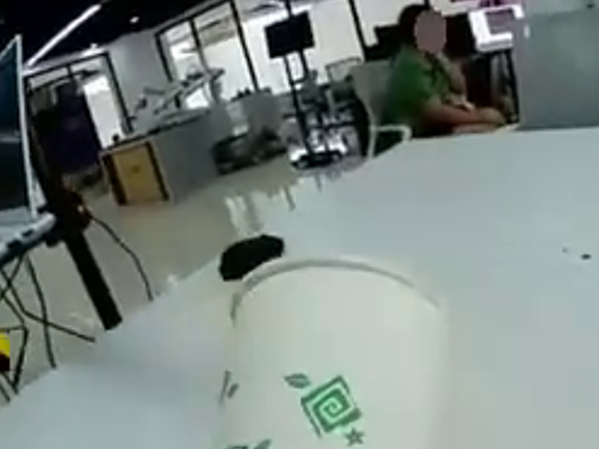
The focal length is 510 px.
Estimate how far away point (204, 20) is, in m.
5.351
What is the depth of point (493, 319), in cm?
42.5
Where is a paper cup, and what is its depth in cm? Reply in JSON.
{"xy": [335, 370], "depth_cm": 11.7}
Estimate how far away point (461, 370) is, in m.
0.377
